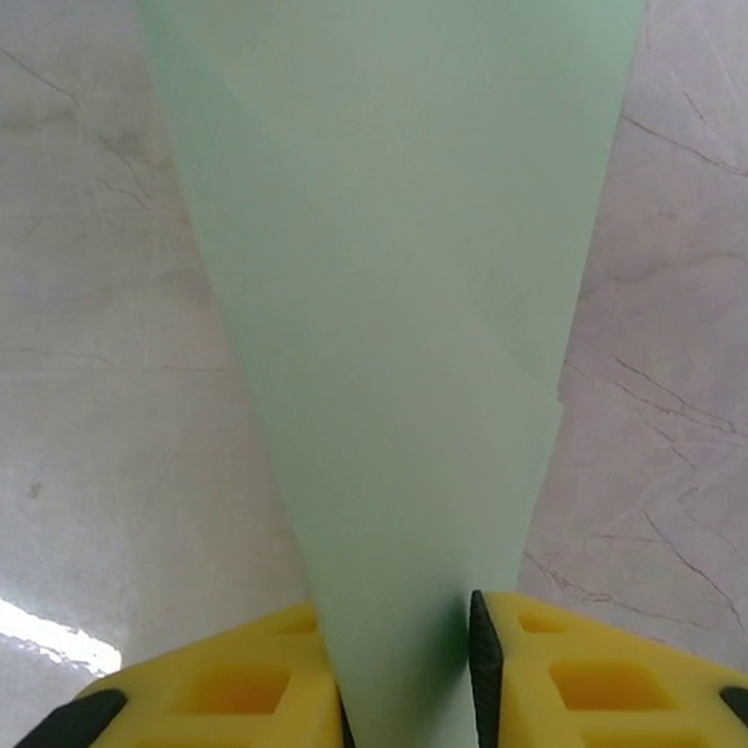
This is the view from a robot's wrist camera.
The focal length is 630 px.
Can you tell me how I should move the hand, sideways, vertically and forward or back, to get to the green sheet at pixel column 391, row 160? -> left 0.5 cm, then up 5.8 cm, then forward 5.9 cm
